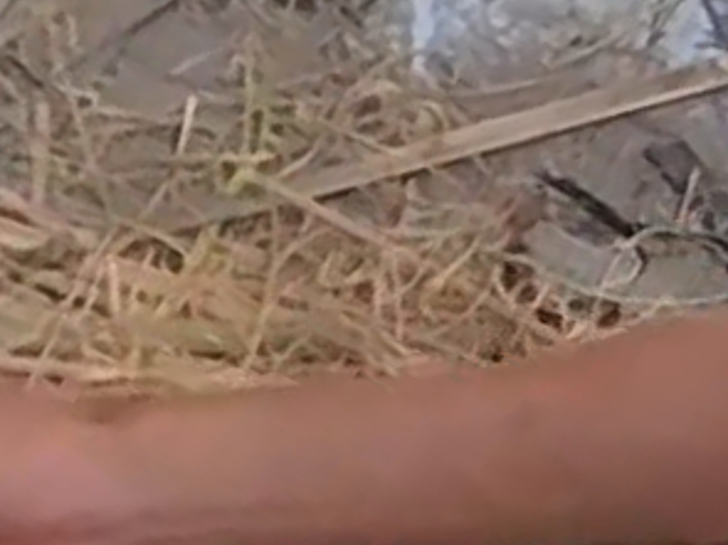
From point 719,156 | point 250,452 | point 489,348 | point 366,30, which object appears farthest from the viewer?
point 366,30

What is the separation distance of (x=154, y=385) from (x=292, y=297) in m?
0.127

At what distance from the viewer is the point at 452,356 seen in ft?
3.872

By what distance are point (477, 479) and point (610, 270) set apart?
2.469 feet

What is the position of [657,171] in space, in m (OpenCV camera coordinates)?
(0.257, -0.089, 1.305)

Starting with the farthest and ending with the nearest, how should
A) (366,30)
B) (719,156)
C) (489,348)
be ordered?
(366,30) → (719,156) → (489,348)

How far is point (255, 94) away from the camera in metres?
1.421

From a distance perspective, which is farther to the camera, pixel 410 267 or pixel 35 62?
pixel 35 62

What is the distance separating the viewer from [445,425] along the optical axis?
472 millimetres

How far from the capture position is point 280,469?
1.511 ft

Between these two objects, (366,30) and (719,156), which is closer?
(719,156)

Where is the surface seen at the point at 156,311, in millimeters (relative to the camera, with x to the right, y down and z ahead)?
(-167, 32, 1277)

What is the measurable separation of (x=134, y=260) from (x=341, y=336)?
8.39 inches

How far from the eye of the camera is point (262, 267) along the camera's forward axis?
1281mm

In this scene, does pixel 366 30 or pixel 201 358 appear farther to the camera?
pixel 366 30

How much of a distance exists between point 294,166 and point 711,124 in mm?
374

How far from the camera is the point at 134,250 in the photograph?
4.285 feet

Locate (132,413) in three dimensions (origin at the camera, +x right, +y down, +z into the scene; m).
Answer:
(-0.066, 0.041, 0.453)

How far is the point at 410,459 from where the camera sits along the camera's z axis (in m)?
0.471

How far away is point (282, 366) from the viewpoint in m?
1.204

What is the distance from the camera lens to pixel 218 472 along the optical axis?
0.455 m

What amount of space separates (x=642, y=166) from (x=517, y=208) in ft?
0.414

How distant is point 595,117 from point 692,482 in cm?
90.0
